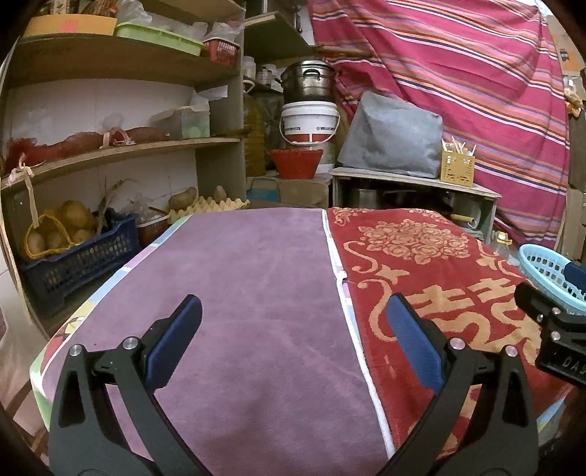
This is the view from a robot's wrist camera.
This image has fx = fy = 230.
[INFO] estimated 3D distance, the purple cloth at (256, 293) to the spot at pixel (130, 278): 211mm.
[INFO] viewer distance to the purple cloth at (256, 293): 265mm.
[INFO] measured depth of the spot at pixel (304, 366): 165mm.
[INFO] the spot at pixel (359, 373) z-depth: 154mm.
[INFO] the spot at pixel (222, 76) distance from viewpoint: 730mm.
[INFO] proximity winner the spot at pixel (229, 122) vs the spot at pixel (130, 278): The spot at pixel (130, 278).
